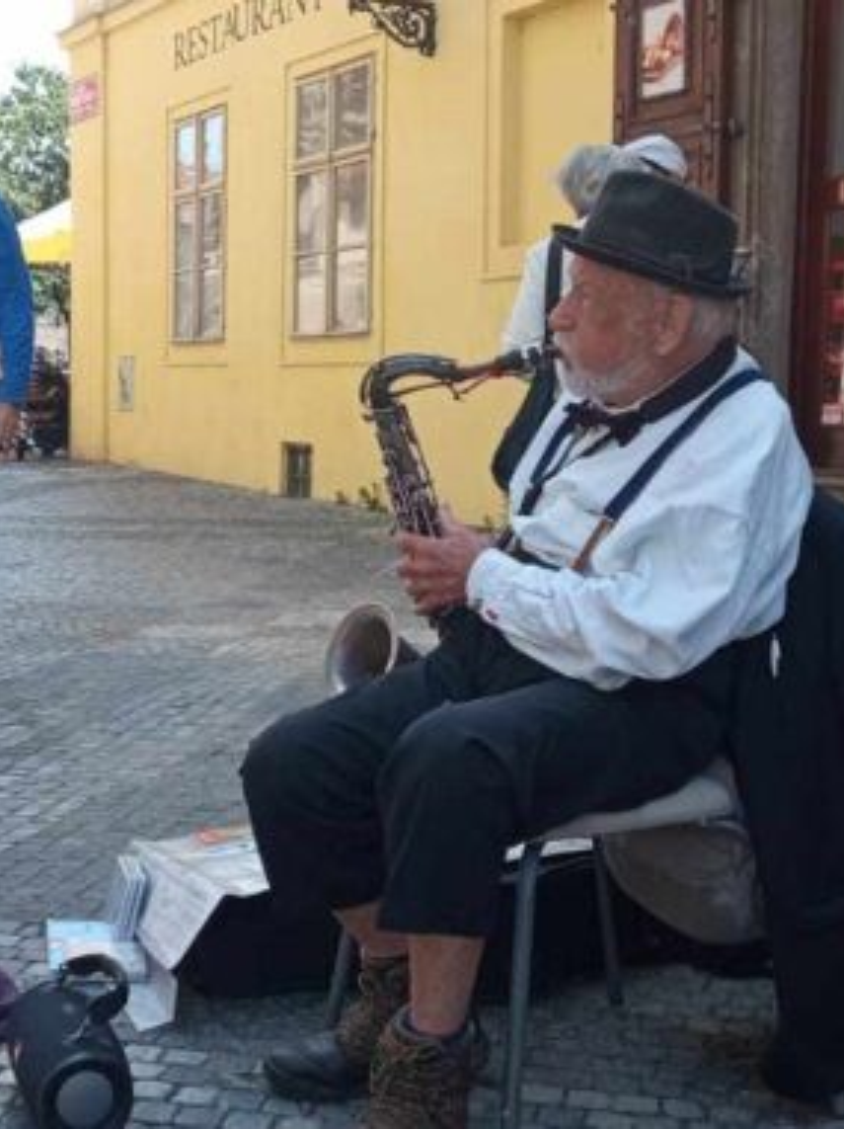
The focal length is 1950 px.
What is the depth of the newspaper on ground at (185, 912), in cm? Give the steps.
Endpoints: (172, 836), (172, 997)
Actual size ≈ 28.7 cm
Apparent size = 997 - 836 = 161 px
Depth = focal length × actual size / apparent size = 1950 × 28.7 / 161 = 347.6 cm
